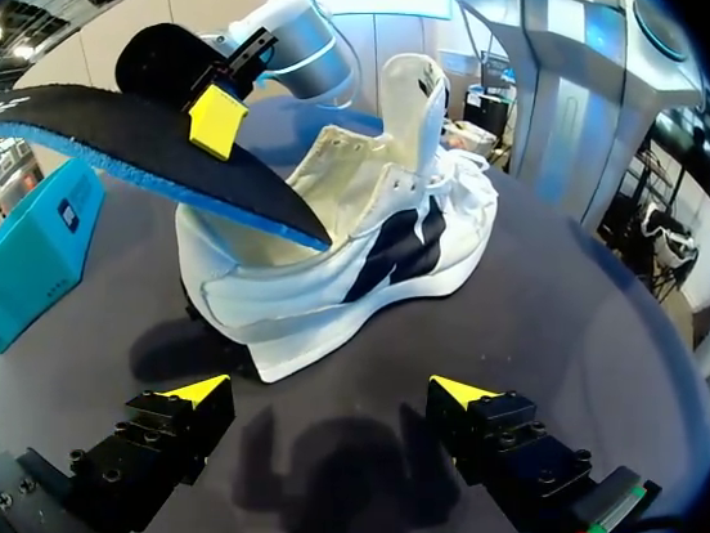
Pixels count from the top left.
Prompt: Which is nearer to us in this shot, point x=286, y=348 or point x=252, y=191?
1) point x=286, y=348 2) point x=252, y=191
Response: 2) point x=252, y=191

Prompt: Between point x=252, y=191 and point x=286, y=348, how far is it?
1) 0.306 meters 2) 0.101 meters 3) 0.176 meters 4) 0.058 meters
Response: 2) 0.101 meters

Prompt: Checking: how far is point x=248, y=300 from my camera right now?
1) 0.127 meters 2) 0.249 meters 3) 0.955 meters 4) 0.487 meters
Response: 1) 0.127 meters

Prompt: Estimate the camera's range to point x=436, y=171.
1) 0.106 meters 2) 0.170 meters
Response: 2) 0.170 meters

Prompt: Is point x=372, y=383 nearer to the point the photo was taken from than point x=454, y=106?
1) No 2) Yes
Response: 2) Yes

